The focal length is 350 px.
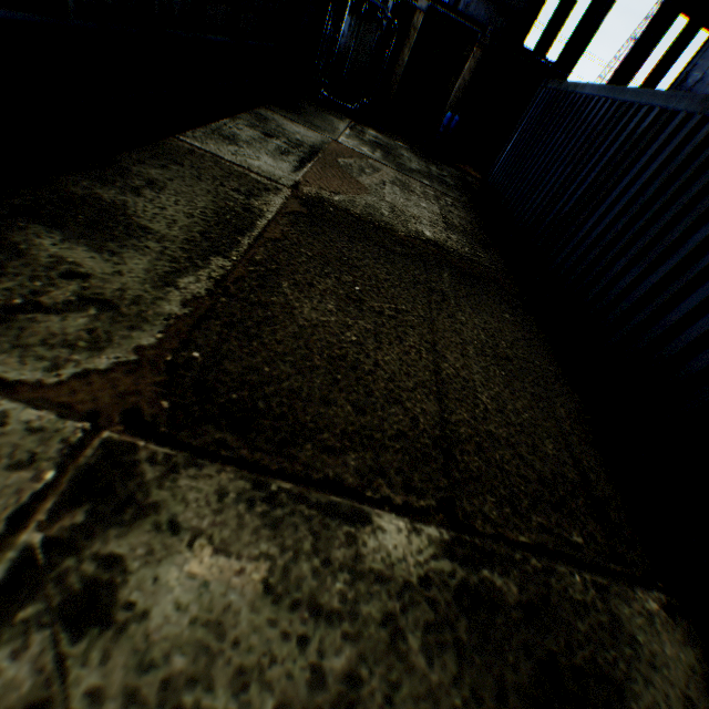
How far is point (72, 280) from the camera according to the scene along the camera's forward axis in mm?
2557

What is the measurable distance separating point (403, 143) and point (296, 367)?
490 inches

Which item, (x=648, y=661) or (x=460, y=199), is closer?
(x=648, y=661)

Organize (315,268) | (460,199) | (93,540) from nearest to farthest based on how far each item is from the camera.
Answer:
(93,540)
(315,268)
(460,199)

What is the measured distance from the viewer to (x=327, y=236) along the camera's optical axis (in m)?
4.70

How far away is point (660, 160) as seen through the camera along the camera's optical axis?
4.46 meters

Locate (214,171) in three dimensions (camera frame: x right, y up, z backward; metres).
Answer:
(-1.90, 2.49, -4.82)

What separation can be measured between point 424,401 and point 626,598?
1.88 meters

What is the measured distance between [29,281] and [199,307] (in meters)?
1.07

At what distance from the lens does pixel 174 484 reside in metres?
1.85

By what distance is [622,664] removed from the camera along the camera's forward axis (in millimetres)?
2076

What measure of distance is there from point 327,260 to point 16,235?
2.72 metres

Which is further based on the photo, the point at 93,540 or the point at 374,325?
the point at 374,325

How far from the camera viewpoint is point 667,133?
4520 mm

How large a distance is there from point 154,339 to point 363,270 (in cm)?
262

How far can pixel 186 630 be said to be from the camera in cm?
147

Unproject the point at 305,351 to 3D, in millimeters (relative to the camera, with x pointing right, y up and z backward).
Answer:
(-410, 23, -2951)

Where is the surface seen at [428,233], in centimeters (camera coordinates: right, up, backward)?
(133, 219, -639)

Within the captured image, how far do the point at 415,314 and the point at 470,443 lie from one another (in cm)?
171

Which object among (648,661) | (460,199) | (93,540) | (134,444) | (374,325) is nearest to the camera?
(93,540)

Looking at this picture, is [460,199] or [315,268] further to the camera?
[460,199]

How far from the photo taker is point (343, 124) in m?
10.7

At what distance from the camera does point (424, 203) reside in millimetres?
7781
